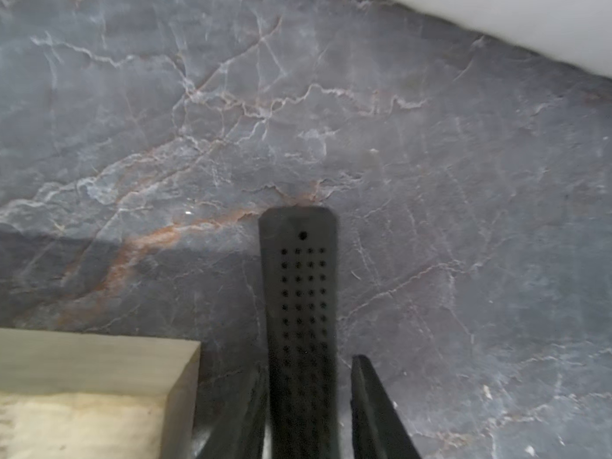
> Determine whether the wooden block is within 170 millimetres of the end-effector fingertips.
yes
